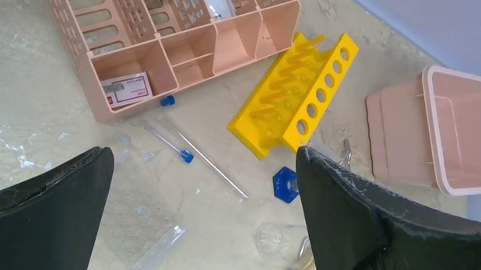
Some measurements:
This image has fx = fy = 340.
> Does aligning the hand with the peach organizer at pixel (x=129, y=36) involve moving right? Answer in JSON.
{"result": false}
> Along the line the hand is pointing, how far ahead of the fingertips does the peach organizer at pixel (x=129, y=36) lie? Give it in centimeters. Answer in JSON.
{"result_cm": 28.4}
